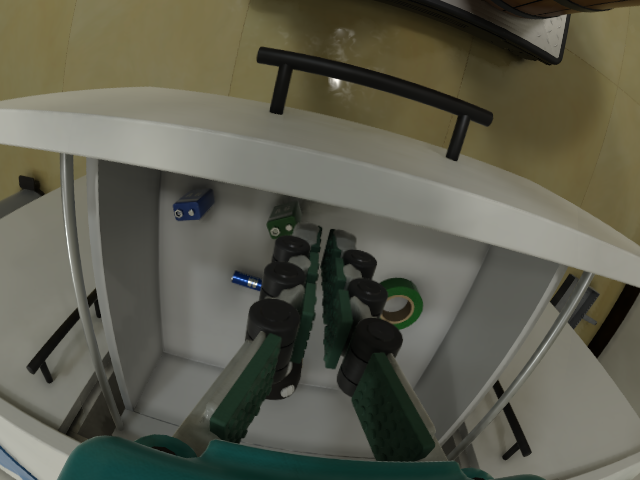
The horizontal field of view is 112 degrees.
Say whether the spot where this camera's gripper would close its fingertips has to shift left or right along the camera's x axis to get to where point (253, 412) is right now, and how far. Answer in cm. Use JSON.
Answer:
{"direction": "left", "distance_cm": 1.7}

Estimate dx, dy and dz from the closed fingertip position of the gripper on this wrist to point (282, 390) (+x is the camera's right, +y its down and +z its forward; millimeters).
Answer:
(-44, 163, 201)

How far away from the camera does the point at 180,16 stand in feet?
2.29

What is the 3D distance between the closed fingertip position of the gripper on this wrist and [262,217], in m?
0.20

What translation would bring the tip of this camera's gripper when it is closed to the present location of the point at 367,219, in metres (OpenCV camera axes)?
(0.048, -0.031, 0.182)

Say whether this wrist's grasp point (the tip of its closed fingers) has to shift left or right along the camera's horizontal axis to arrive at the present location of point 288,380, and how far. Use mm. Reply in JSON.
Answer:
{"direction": "left", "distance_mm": 37}

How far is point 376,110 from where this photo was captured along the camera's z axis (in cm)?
81.5

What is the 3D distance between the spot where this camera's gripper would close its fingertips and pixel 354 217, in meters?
0.19

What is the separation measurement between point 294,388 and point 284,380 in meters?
0.03

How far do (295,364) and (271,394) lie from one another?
47 millimetres

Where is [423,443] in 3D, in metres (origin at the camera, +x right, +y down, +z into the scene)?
(0.023, 0.044, 0.060)

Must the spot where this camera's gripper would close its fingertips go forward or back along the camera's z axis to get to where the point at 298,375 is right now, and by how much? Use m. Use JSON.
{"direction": "forward", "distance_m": 0.225}

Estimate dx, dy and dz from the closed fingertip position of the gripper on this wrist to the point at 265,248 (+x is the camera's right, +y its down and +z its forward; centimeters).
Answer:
(-5.9, -0.2, 19.7)

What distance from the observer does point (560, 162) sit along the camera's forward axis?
0.85 meters

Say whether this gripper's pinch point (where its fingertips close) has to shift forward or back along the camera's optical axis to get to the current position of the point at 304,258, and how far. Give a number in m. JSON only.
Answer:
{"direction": "back", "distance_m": 0.024}

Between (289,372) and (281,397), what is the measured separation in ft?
0.11

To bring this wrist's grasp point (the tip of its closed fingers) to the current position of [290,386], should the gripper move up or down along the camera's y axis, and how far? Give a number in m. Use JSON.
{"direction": "down", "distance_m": 0.160}

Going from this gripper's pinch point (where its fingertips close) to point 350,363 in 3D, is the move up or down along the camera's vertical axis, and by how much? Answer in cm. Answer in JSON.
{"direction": "down", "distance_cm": 2.6}

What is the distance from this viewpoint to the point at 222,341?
406 mm

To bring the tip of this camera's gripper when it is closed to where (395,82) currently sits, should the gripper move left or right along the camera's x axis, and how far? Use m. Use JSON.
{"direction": "right", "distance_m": 0.049}
